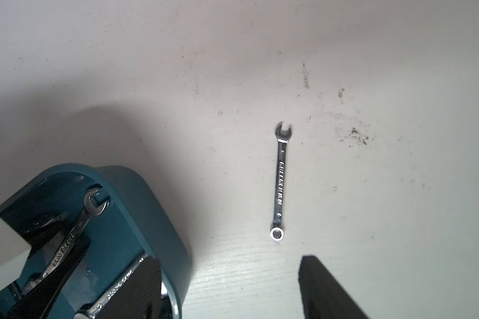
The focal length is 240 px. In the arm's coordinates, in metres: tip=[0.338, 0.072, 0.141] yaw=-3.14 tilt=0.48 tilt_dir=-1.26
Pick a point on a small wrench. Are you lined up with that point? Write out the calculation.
Small wrench: at (279, 183)
Where the gripper would land: (251, 188)
Error right in the image ~ 0.026 m
Error up in the image ~ 0.007 m
Image right, in the arm's axes = (cos(yaw), sin(yaw)) = (cos(-3.14), sin(-3.14)) = (-1.000, -0.002)
Image up, in the arm's axes = (-sin(yaw), cos(yaw)) = (0.002, -1.000)
Move = error right * image right + error up * image up = 0.026 * (-1.000, -0.002) + 0.007 * (0.002, -1.000) = (-0.026, -0.007) m
New position = tip + move = (0.338, 0.072) + (-0.026, -0.007) = (0.312, 0.065) m
Distance to move = sqrt((-0.026)**2 + (-0.007)**2) = 0.027 m
Lined up (within 0.02 m)? 0.027 >= 0.02, so no
